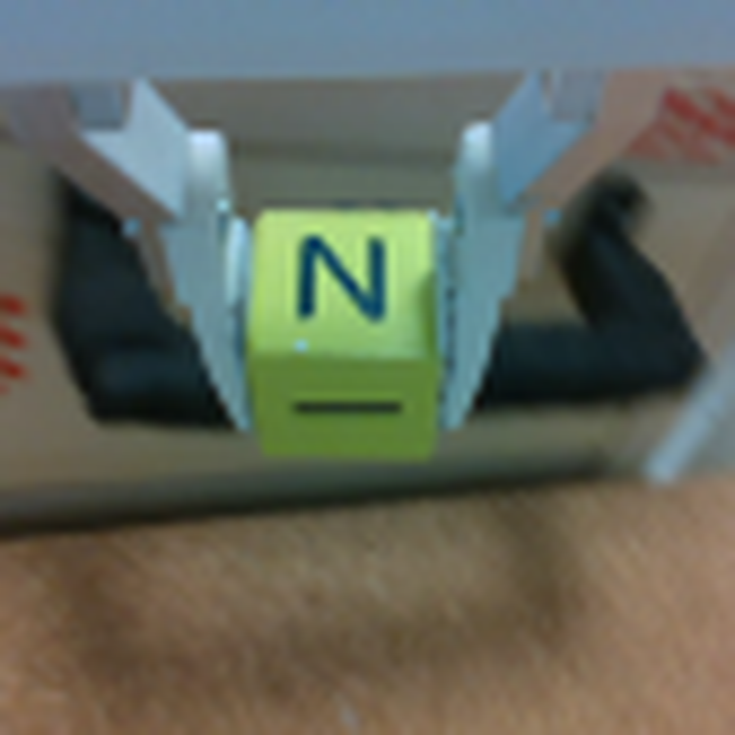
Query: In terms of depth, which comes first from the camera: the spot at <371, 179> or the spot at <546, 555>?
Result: The spot at <371, 179>.
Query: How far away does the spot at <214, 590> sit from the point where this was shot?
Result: 0.369 m.
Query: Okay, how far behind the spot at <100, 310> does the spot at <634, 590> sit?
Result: 0.164 m.
